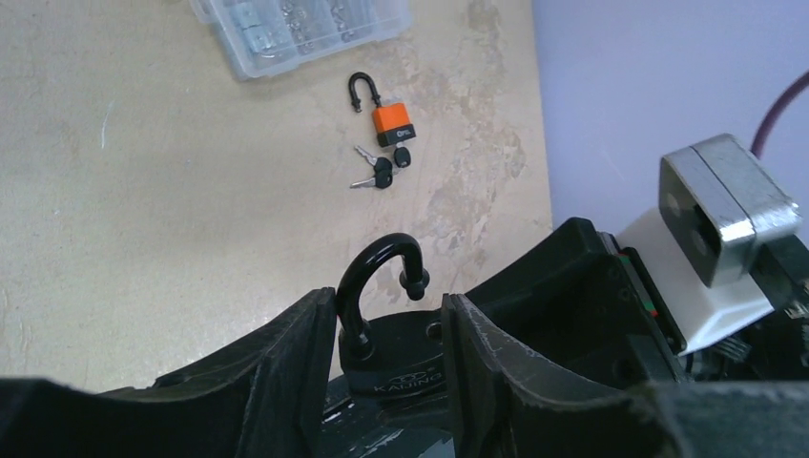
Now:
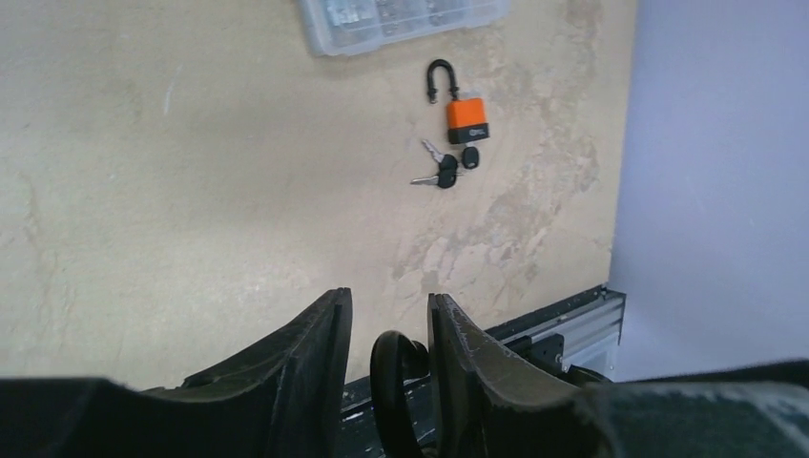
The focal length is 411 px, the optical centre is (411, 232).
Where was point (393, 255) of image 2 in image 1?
[344, 256]
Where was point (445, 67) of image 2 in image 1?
[364, 78]
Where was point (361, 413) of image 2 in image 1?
[338, 413]
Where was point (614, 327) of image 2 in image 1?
hidden
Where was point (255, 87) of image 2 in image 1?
[187, 115]
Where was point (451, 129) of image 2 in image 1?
[380, 133]
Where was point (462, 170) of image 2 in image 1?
[396, 169]
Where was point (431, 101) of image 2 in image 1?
[357, 110]
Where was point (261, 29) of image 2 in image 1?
[186, 62]
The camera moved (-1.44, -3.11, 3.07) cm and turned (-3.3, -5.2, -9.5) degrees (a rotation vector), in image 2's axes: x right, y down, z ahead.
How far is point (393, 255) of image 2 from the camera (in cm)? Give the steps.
In image 1: (344, 256)
Lens distortion: small
Without the rotation = (344, 256) rotated by (3.3, 5.2, 9.5) degrees = (381, 224)
Shift in y = 224 − 255 = -31 px
Pixels from centre = 224 − 232 = -8 px
Depth = (focal length × move down − pixels from centre × move ahead) ÷ shift = (411 × (-3.11) − (-8) × 3.07) ÷ (-31) = (-1278.21 − (-24.56)) ÷ (-31) = -1253.65 ÷ (-31) = 40.4 cm
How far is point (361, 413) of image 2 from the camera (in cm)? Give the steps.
In image 1: (338, 413)
Lens distortion: small
Without the rotation = (338, 413) rotated by (3.3, 5.2, 9.5) degrees = (351, 372)
Shift in y = 372 − 413 = -41 px
Pixels from centre = 372 − 232 = 140 px
Depth = (focal length × move down − pixels from centre × move ahead) ÷ shift = (411 × (-3.11) − 140 × 3.07) ÷ (-41) = (-1278.21 − 429.8) ÷ (-41) = -1708.01 ÷ (-41) = 41.7 cm
